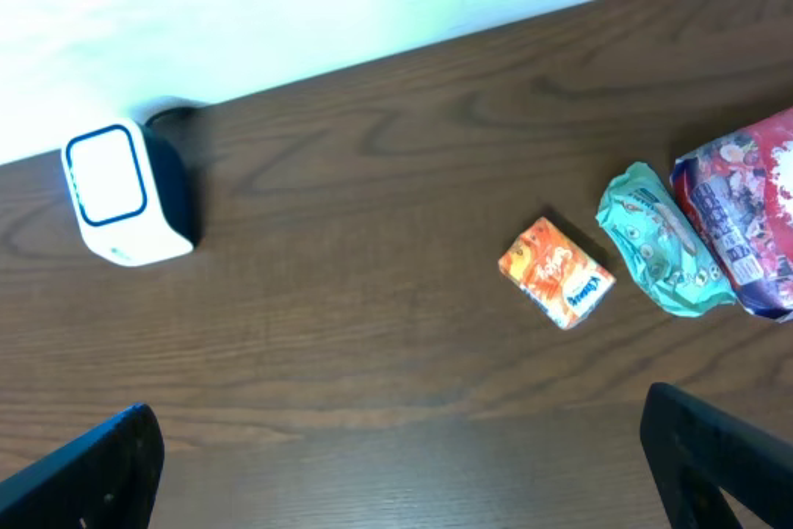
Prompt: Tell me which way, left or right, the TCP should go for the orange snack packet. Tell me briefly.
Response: Right for the orange snack packet.

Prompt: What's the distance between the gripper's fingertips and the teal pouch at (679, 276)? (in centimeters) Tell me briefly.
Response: My estimate: 31.1 cm.

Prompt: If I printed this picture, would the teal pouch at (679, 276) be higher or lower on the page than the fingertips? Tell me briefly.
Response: The teal pouch at (679, 276) is higher in the picture.

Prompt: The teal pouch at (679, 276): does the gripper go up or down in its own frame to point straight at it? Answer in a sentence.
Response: The gripper should go down.

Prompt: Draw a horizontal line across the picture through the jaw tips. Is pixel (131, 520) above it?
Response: No.

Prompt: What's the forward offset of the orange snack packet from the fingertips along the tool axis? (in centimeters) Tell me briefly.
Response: Still 25.9 cm.

